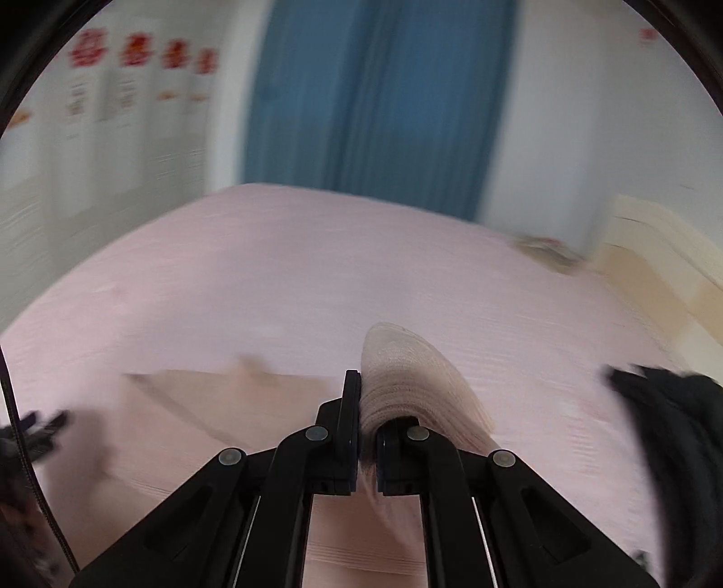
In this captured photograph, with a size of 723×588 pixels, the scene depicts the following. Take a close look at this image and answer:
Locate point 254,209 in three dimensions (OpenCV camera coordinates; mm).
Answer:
(-448, -393, 993)

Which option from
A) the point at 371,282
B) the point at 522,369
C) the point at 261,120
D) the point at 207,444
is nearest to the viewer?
the point at 207,444

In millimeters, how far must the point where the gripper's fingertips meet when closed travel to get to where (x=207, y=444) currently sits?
257

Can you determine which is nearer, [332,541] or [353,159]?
[332,541]

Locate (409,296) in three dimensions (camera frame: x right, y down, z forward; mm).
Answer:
(95, -26, 633)

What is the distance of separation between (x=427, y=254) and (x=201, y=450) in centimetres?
82.0

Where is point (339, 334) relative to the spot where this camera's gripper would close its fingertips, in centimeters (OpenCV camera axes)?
(-4.9, 0.8, 35.2)

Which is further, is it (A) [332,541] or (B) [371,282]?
(B) [371,282]

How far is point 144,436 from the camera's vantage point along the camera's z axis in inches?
9.10

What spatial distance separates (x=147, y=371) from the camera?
314mm

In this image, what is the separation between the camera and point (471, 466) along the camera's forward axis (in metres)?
0.066

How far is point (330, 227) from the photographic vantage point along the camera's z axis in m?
0.935

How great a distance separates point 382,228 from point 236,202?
0.651 m

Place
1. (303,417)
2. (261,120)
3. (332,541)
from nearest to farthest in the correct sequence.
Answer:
(332,541) → (303,417) → (261,120)

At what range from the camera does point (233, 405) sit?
31.1cm

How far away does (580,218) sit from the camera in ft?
5.464

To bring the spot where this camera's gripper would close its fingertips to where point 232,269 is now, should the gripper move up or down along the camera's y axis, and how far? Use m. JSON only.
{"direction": "up", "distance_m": 0.126}

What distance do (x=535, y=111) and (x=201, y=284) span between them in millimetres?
2371

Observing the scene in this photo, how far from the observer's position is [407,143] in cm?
172.8

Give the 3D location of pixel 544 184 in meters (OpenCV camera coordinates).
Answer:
(1.427, -1.001, 1.759)

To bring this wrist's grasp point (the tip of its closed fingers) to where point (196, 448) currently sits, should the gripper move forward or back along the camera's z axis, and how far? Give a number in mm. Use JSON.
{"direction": "forward", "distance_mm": 119}

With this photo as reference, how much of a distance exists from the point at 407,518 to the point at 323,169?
6.936ft

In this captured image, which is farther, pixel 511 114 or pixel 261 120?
pixel 261 120

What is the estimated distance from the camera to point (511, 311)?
2.235ft

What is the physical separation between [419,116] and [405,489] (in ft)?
6.928

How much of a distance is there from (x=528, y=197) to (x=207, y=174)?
2756 millimetres

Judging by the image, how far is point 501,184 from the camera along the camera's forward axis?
182.3 cm
